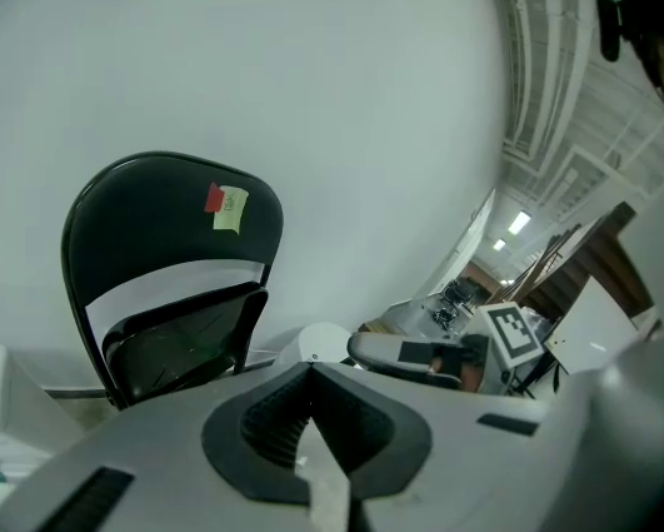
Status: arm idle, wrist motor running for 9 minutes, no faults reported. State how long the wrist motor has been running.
The wrist motor has been running for 9 minutes.
Looking at this photo, would you say the chair near (168,229) is nearer to the camera than the spot at pixel (379,329)?
Yes
I need the actual distance from the spot at pixel (244,117) to the chair near (168,229), not the on-screen one.
10 inches
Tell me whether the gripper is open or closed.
The gripper looks closed, with its black fingertips meeting.
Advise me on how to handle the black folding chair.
Grip it firmly by the frame and keep clear of its folding joints so nothing gets pinched.
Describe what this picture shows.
A wide-angle view past a robot's gripper shows a black folding chair with red tape and a yellowish note on its backrest against a pale wall, with a cluttered indoor space to the right.
